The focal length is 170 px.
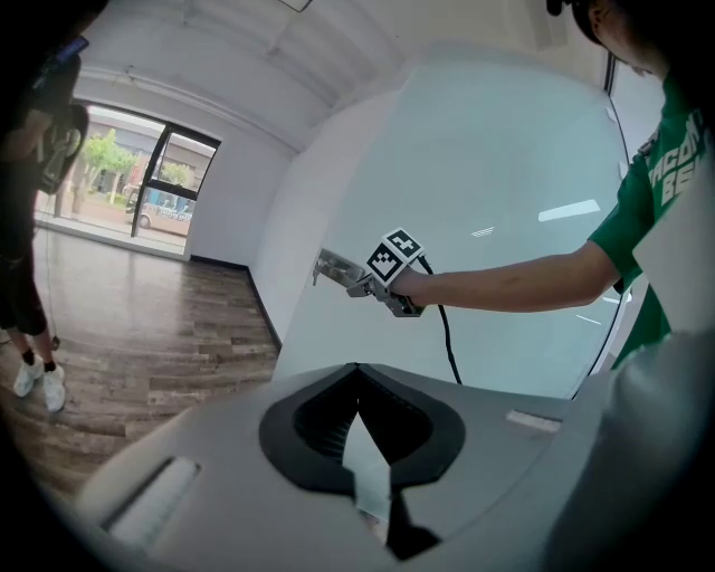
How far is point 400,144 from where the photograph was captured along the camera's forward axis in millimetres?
785

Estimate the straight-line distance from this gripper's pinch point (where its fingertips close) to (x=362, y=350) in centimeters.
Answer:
60.0

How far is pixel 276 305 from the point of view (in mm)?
1489

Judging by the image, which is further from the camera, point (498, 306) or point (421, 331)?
point (421, 331)

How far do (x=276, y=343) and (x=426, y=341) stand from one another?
53.16 inches

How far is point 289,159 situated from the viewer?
212.8 cm

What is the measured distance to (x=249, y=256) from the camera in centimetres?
233.4

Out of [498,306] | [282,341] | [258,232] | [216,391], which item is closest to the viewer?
[498,306]

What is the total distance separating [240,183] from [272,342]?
2160mm

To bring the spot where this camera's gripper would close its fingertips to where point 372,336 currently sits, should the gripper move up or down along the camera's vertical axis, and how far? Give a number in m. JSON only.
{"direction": "down", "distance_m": 0.169}

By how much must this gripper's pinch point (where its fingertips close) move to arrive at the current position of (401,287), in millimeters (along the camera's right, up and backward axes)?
(69, 43, -191)

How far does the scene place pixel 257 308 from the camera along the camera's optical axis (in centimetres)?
174.3

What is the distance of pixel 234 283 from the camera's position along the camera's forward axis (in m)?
1.930

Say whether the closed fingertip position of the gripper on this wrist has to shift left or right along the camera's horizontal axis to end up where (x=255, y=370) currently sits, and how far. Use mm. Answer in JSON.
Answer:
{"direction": "left", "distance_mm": 787}

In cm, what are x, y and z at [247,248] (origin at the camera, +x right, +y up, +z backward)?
(-170.4, 50.9, -227.1)

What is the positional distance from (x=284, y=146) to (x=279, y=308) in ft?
7.763

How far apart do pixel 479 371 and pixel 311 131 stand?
3.181m

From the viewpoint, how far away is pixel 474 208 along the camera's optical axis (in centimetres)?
48.1

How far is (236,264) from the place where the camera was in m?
2.239

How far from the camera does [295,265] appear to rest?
1.367 m

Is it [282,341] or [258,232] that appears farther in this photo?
[258,232]

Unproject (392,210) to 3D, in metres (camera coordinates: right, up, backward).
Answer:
(0.151, 0.324, -0.724)

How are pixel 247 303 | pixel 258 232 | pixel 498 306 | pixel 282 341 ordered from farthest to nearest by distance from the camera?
pixel 258 232, pixel 247 303, pixel 282 341, pixel 498 306

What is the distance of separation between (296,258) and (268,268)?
64.1 centimetres

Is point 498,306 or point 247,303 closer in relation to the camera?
point 498,306

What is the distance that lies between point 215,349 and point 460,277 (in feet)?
5.110

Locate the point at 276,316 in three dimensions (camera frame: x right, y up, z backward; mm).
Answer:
(-770, -324, -1459)
